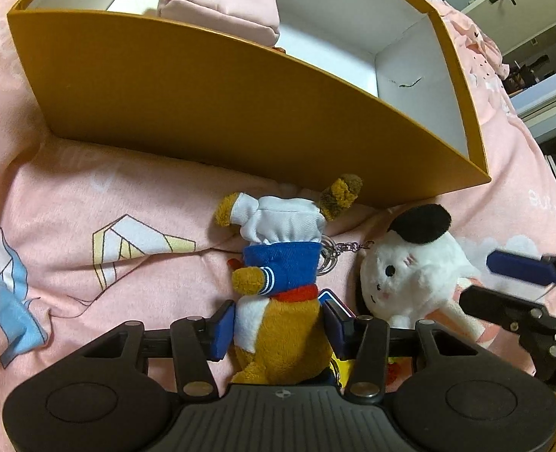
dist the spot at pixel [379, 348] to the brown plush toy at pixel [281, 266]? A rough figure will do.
64 millimetres.

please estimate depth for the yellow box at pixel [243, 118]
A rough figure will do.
119 millimetres.

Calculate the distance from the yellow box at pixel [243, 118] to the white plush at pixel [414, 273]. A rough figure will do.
131 millimetres.

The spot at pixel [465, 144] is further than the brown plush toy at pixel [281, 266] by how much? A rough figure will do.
53 millimetres.

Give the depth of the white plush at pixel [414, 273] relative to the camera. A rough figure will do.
159 millimetres.

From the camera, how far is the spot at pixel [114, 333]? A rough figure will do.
79 millimetres.

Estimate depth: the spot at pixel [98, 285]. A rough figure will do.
121 millimetres.

